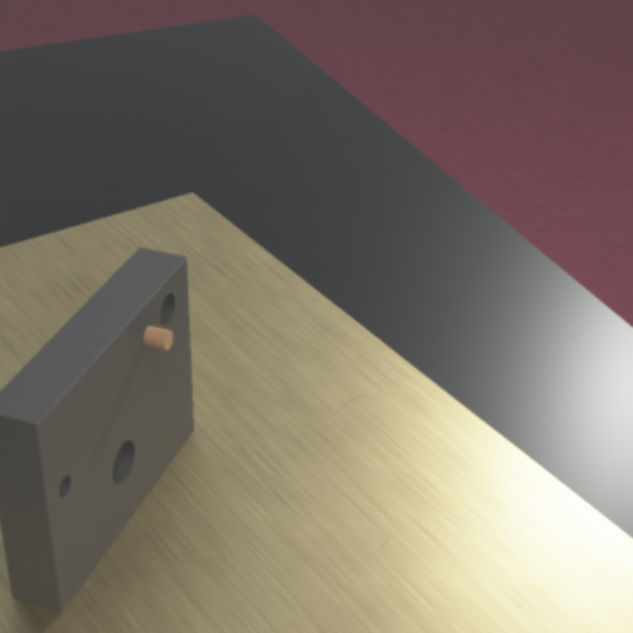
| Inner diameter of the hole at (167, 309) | 16 mm |
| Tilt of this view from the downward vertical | 57° |
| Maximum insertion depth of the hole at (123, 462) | 6 mm |
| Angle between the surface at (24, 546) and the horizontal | 90° |
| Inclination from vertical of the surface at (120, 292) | 90° |
